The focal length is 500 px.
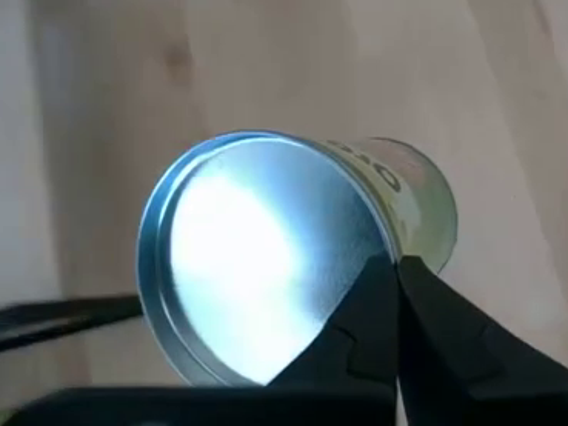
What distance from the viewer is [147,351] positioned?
16.61 inches

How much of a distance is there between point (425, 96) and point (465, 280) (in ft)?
0.476

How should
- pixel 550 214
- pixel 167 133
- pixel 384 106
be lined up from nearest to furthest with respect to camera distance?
pixel 550 214, pixel 384 106, pixel 167 133

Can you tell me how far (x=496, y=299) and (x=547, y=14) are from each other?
0.727 feet

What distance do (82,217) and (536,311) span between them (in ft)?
1.237

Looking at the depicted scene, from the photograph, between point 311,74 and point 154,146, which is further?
point 154,146

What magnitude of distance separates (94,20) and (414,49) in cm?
29.6

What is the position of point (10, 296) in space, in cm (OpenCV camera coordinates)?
(-14.6, 4.4, 28.6)

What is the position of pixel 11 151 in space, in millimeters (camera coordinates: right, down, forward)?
(-152, -35, 296)

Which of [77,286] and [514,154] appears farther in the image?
[77,286]

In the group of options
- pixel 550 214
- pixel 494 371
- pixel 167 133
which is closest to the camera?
pixel 494 371

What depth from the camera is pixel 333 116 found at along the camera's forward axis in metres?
0.398

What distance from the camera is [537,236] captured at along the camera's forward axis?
0.344 metres

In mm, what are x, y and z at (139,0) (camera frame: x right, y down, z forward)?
(-131, -195, 463)

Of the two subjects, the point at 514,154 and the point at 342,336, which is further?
the point at 514,154

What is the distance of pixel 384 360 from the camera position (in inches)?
2.42

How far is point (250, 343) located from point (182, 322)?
1.8 cm

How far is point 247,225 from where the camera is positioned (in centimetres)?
12.5

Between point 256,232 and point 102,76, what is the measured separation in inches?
15.57

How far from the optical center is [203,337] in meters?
0.131

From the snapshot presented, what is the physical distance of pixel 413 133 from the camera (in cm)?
37.8

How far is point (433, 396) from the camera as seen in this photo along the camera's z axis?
0.226 feet

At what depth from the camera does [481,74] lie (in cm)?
36.8
